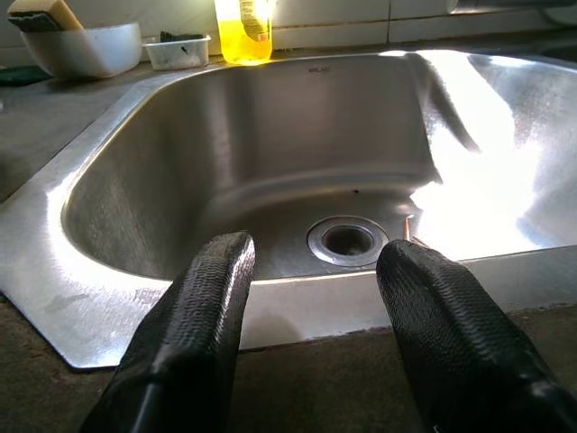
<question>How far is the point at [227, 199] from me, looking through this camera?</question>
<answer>50.6 cm.</answer>
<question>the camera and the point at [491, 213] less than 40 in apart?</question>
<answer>Yep.</answer>
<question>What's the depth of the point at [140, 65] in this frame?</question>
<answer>48.7 cm.</answer>
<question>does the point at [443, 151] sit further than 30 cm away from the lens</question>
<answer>Yep.</answer>
